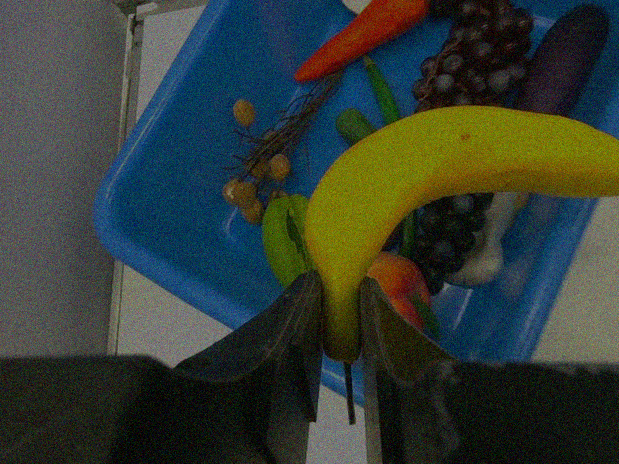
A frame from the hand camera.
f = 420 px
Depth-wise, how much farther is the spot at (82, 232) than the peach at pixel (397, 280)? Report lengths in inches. The spot at (82, 232) is farther by 6.4 inches.
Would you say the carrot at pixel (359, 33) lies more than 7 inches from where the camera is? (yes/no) Yes.
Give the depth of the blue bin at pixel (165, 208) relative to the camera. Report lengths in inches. Estimated at 14.0 inches.
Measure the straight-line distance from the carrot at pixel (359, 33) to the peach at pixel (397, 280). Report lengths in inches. 9.3 inches or so.
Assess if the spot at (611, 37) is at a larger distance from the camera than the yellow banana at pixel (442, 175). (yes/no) Yes.
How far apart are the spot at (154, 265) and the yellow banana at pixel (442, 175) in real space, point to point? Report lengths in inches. ~8.5 inches
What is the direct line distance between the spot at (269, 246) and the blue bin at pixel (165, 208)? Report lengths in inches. Roughly 3.5 inches.
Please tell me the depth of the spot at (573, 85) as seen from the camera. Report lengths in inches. It's roughly 12.3 inches from the lens.
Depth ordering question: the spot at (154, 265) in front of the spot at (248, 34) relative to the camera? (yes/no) Yes.
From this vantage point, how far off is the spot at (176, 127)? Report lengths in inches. Roughly 13.2 inches.
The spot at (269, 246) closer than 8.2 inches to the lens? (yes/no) No.
